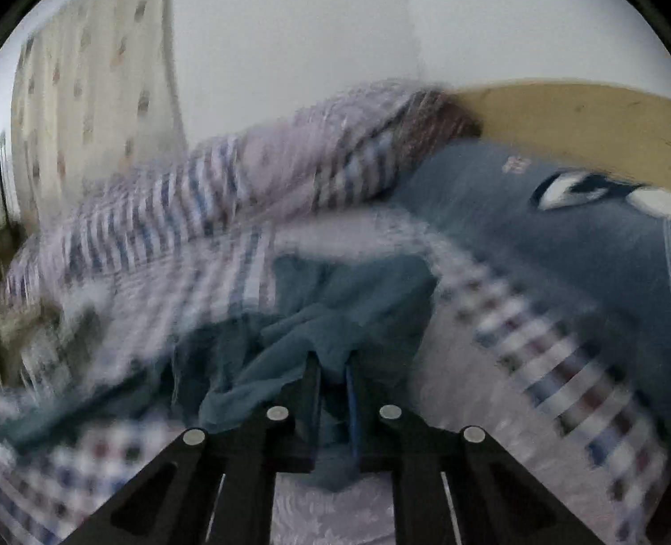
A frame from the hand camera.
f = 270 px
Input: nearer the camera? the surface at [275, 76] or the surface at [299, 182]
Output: surface at [299, 182]
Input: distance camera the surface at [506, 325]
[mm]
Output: 288
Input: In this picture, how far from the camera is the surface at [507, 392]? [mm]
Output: 213
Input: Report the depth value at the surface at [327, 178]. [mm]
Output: 634
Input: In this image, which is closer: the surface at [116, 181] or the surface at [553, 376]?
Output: surface at [553, 376]
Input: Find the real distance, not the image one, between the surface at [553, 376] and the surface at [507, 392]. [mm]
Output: 60
